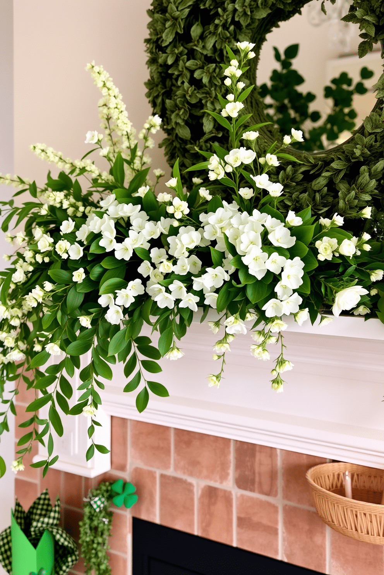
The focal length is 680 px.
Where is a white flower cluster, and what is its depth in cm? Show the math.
Location: (68, 162)
Endpoints: (30, 148), (112, 179)
Size in pixels = sqrt((112 - 30)^2 + (179 - 148)^2) = 88 px
Actual size ≈ 20.0 cm
Distance = focal length * actual size / size in pixels = 680 * 20.0 / 88 = 154.5 cm
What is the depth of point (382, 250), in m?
1.297
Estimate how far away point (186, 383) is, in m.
1.677
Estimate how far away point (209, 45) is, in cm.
150.6
